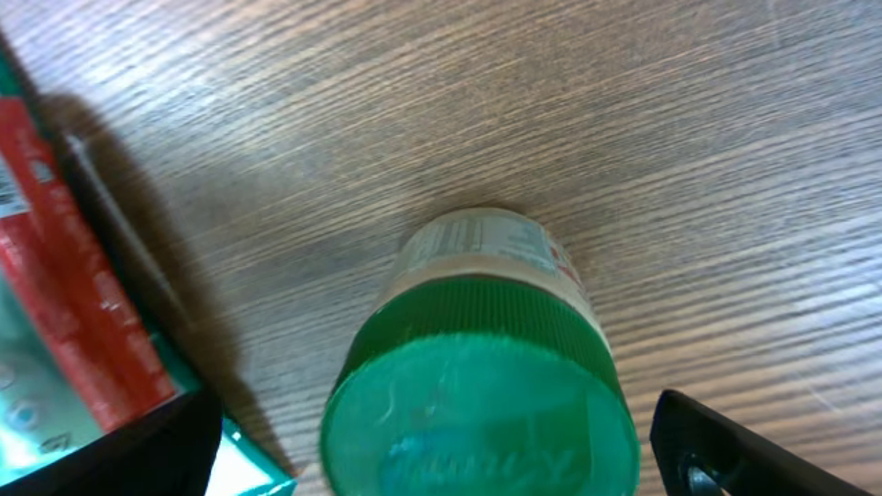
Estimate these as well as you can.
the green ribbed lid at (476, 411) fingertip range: 1.5 cm
